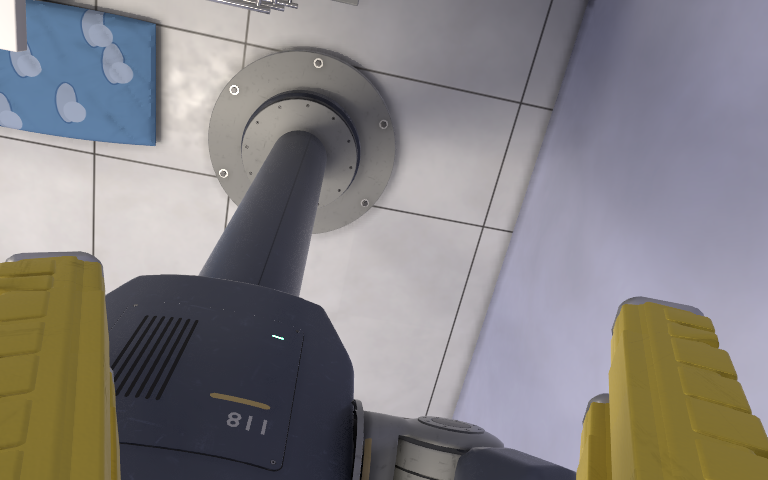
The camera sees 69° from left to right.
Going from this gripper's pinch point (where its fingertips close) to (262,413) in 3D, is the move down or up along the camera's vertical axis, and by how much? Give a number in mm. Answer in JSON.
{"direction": "down", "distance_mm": 116}

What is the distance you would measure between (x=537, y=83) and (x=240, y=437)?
1.443m

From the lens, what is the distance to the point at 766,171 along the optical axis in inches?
31.66

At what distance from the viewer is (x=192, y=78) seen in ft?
5.177

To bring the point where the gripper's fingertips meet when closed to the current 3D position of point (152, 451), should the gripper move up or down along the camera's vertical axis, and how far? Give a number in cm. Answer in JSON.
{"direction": "down", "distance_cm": 12.4}

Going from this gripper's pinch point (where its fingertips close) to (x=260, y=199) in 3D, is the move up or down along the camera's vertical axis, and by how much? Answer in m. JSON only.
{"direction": "up", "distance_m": 0.100}

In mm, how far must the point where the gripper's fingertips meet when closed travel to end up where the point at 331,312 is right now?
1775

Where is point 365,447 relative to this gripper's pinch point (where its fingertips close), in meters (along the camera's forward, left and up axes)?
(0.321, 0.010, -0.145)

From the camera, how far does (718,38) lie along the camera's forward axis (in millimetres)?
963

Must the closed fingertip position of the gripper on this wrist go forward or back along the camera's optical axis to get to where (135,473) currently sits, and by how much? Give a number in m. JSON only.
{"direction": "forward", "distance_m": 0.238}

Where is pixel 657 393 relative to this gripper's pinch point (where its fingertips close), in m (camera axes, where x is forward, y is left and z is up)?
(-0.041, -0.056, 0.000)

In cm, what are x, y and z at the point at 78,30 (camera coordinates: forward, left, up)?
(145.5, 79.4, 54.4)

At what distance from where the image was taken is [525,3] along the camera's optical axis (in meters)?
1.534

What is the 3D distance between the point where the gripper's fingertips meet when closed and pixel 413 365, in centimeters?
190.3

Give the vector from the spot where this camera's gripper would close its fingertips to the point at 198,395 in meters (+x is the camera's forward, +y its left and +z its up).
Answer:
(0.318, 0.148, -0.100)

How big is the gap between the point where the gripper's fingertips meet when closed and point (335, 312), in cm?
177.5

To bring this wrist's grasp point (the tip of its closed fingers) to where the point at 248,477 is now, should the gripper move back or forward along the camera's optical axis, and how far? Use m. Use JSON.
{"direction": "forward", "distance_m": 0.261}

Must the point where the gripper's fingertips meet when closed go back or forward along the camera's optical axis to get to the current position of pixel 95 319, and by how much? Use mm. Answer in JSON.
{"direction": "back", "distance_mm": 39}

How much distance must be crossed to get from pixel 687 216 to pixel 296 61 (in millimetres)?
1047

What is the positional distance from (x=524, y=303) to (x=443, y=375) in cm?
55.0
